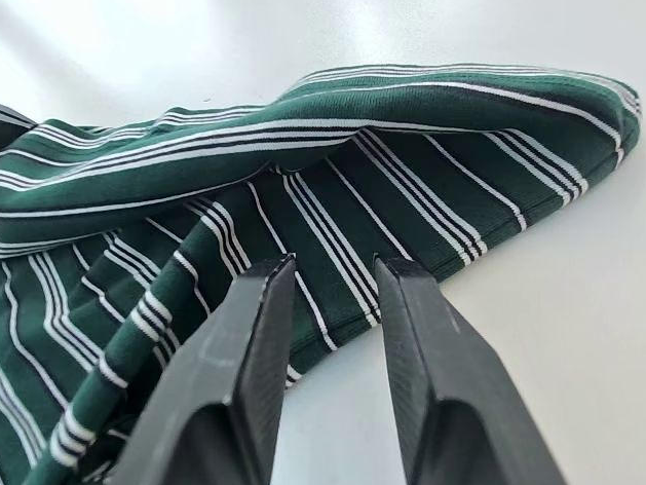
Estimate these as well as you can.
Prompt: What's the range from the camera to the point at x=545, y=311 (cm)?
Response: 10.5 cm.

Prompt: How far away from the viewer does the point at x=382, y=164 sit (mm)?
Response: 139 mm.

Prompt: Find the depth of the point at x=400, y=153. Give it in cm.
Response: 13.9 cm.

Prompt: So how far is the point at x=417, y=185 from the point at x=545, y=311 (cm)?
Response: 6.6 cm.

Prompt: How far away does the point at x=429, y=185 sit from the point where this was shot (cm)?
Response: 13.1 cm.

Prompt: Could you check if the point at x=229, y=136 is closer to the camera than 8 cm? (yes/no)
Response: No.

